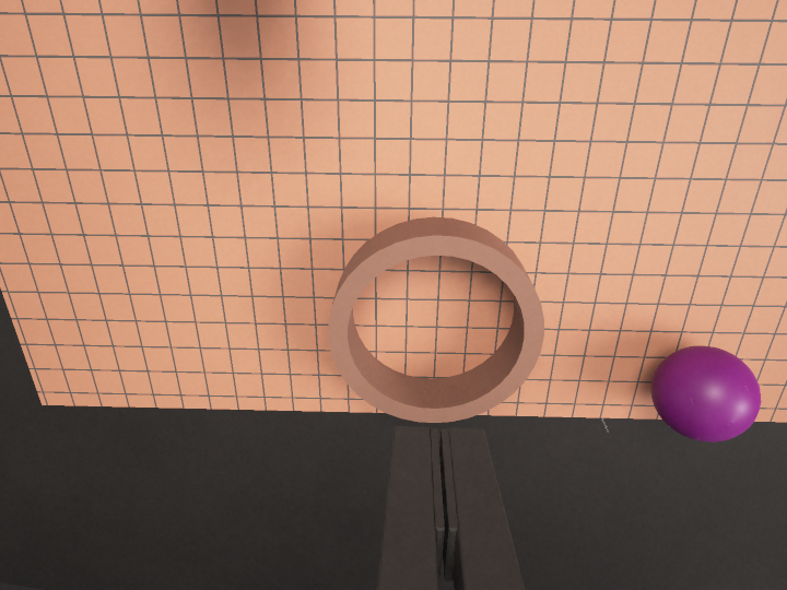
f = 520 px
The sideways correction needed to align the end effector with the ball is 12 centimetres right.
The roll of tape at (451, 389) appears at a camera distance of 25 centimetres.
According to the wrist camera, the spot at (658, 207) sits relative to the claw's center line at 3 centimetres up.
Relative to the gripper's fingertips, the spot at (110, 487) is positioned 18 centimetres left, 14 centimetres down and 11 centimetres forward.
